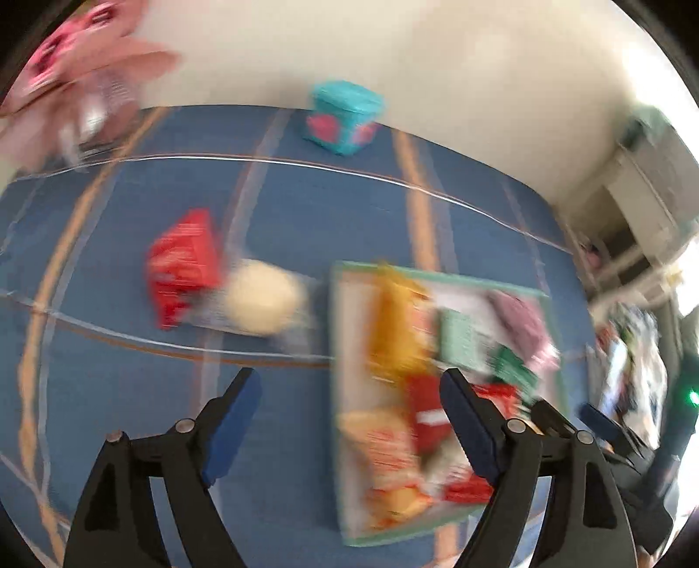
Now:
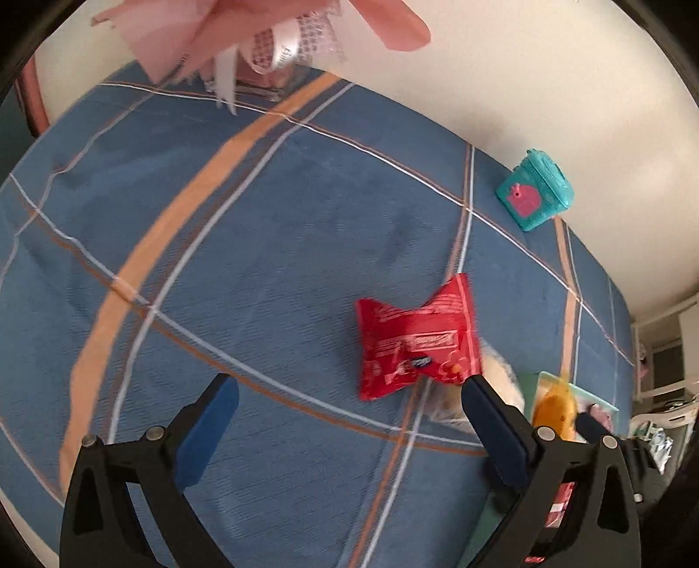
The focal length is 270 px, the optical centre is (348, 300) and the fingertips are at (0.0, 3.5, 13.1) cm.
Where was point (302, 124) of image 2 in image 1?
[127, 159]
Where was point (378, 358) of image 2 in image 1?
[163, 290]
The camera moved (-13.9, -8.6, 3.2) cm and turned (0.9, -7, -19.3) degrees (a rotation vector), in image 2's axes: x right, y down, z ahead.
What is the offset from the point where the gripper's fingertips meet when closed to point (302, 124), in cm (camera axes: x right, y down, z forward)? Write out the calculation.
Same point in image 1: (127, 159)
Lens distortion: too large to triangulate
Depth ≈ 23.2 cm
Right of the camera ≈ -4.8 cm
Down from the camera ≈ -18.2 cm
Offset = (right, down, depth) − fingertips = (-4.8, -18.2, 23.2) − (0.0, 3.5, 13.1) = (-4.8, -21.7, 10.1) cm
Would closing now pinch that exact spot? no
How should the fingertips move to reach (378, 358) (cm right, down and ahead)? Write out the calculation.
Same point in image 1: (163, 290)
Lens distortion: too large to triangulate
Depth ≈ 16.0 cm
Right of the camera = (x − centre x) × depth ÷ focal length = (378 − 348) × 16.0 ÷ 270 = 1.8 cm
Down from the camera = (y − centre y) × depth ÷ focal length = (358 − 300) × 16.0 ÷ 270 = 3.4 cm
Offset = (right, down, depth) − fingertips = (1.8, 3.4, 16.0) − (0.0, 3.5, 13.1) = (1.8, -0.1, 2.9) cm
Would closing now pinch that exact spot? no
